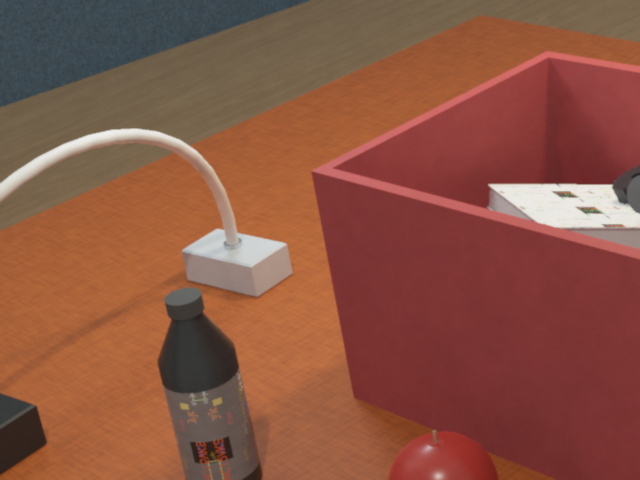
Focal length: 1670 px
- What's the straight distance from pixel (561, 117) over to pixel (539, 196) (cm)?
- My estimate is 17 centimetres.
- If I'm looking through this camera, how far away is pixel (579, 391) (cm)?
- Around 124 centimetres.
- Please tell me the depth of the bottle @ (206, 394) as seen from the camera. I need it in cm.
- It's 132 centimetres away.
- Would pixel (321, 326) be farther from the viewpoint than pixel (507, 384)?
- yes
